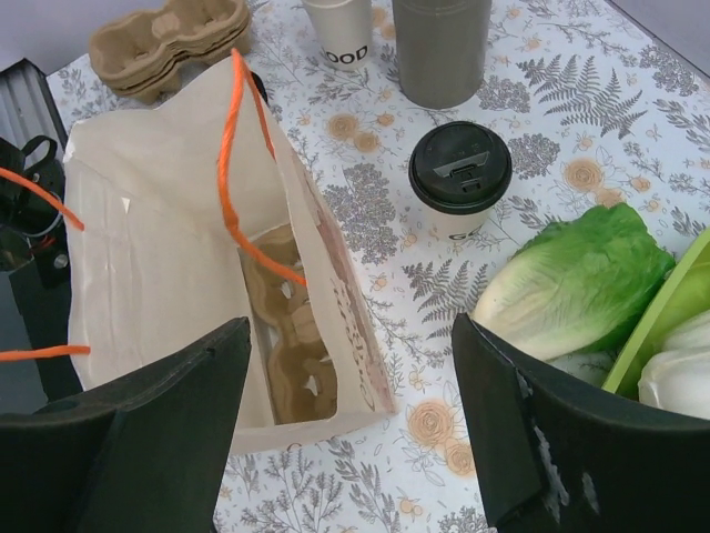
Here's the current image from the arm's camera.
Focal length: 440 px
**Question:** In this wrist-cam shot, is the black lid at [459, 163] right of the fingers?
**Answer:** yes

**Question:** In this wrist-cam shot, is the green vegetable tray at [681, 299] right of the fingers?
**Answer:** yes

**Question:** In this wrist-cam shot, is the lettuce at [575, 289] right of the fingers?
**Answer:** yes

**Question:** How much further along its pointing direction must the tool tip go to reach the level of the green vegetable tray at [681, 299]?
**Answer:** 166 mm

